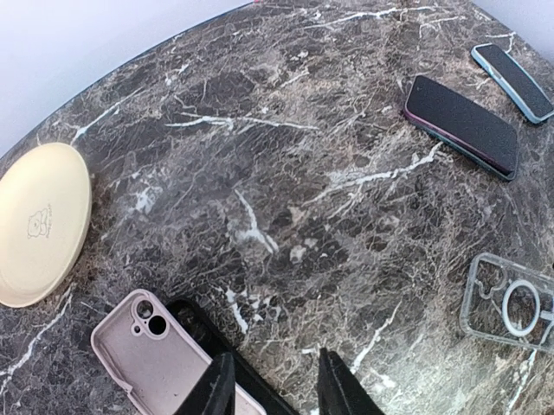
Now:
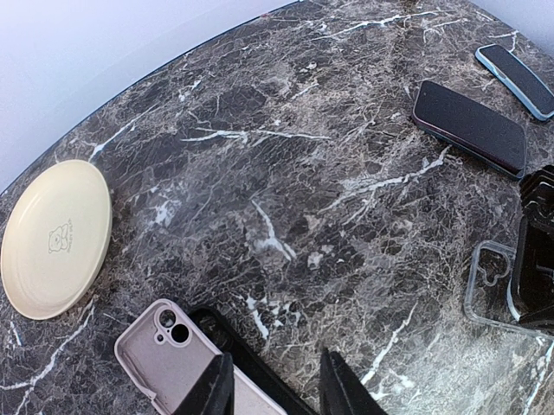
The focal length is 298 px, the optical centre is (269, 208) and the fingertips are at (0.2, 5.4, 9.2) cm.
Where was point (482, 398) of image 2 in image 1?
[464, 399]
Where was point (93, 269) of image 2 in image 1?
[71, 256]
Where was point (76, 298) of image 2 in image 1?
[54, 286]
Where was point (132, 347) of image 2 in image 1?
[109, 338]
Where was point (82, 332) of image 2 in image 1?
[60, 321]
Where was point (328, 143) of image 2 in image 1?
[316, 134]
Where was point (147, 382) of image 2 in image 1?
[124, 374]
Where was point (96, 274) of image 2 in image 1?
[74, 261]
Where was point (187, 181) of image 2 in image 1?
[169, 168]
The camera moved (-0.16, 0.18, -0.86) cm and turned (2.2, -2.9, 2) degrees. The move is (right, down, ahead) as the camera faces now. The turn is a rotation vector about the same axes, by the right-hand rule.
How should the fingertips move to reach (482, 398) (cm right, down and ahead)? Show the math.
Match in image 1: (464, 399)
Lens distortion: too large to triangulate
Depth by eye: about 17.6 cm
Right of the camera: about 18.7 cm
Down from the camera: about 16.6 cm
Offset = (right, down, depth) - fingertips = (18.7, 16.6, 17.6) - (0.2, 5.4, 9.2) = (18.5, 11.2, 8.4) cm
Between the fingers? no
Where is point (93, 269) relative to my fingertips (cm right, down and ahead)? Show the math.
Match in image 1: (71, 256)
Lens distortion: too large to triangulate
Depth by eye: about 25.9 cm
Right of the camera: about -17.8 cm
Down from the camera: about 6.1 cm
Offset = (right, down, depth) - fingertips = (-17.8, 6.1, 25.9) - (0.2, 5.4, 9.2) = (-18.0, 0.7, 16.7) cm
Between the fingers? no
